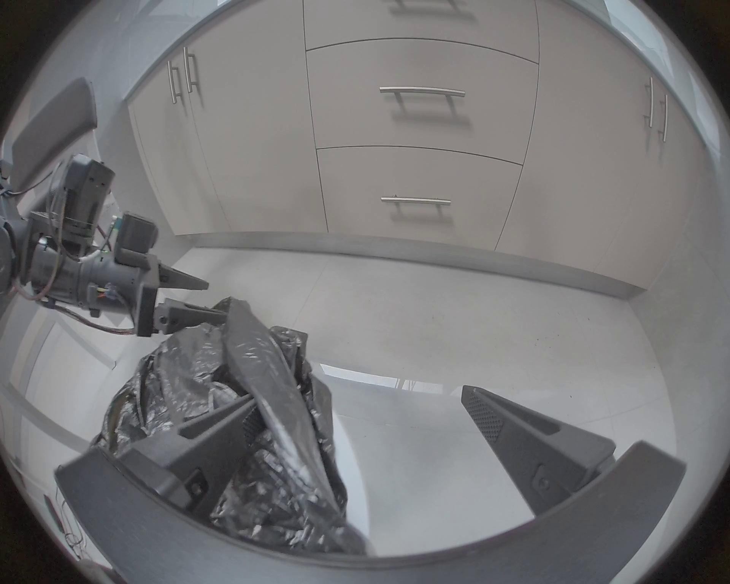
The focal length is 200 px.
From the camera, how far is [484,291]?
1.659 ft

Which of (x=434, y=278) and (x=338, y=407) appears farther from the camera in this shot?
(x=434, y=278)

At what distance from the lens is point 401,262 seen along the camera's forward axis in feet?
1.989

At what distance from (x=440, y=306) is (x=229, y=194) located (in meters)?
0.691

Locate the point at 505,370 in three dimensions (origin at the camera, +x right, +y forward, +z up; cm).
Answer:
(29.7, 34.3, -16.5)

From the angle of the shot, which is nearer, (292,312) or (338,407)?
(338,407)

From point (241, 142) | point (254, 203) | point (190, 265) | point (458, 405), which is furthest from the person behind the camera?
point (190, 265)

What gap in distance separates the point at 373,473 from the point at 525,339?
438 millimetres

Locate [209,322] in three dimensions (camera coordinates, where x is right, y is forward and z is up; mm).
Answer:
(-149, 158, -29)

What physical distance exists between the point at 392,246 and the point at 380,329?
0.272 m

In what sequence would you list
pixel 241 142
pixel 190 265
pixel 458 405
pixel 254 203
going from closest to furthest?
1. pixel 458 405
2. pixel 241 142
3. pixel 254 203
4. pixel 190 265

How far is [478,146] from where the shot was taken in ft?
0.992

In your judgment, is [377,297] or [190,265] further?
[190,265]

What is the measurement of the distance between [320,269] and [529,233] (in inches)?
23.30

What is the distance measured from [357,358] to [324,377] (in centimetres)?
7.6

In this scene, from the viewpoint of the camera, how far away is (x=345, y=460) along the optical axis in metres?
0.259

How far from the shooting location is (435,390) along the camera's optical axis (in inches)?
13.12

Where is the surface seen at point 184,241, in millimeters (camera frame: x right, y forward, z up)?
(-874, 734, 243)

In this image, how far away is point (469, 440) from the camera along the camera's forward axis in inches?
10.35

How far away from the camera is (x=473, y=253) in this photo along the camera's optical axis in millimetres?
531

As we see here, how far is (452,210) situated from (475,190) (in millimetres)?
70

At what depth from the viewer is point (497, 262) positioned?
52.8 centimetres

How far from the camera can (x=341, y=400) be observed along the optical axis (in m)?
0.331
